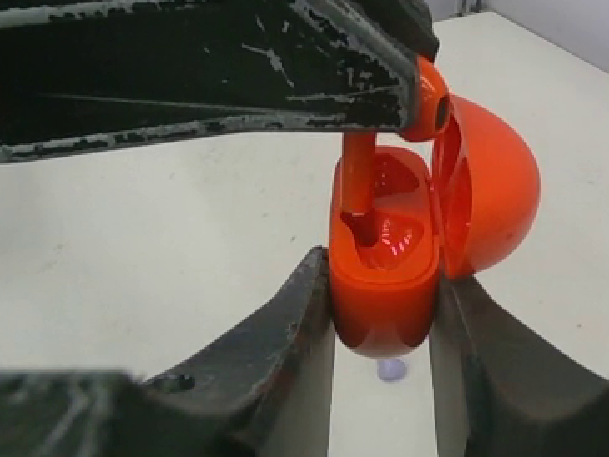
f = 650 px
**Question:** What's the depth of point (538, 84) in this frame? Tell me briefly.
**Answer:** Seen from the camera, point (538, 84) lies at a depth of 657 mm.

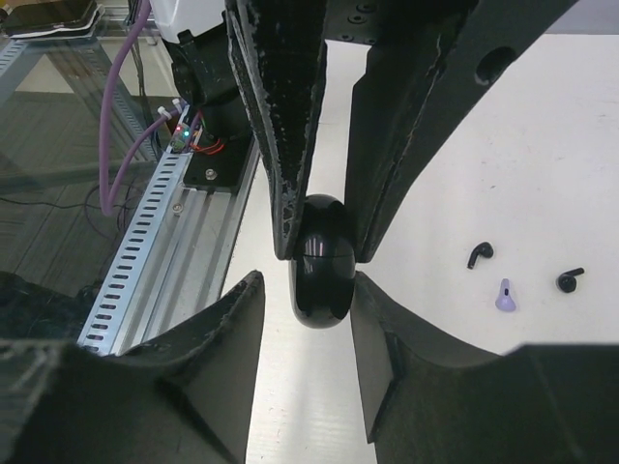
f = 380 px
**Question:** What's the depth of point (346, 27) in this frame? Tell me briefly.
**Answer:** Seen from the camera, point (346, 27) lies at a depth of 118 mm.

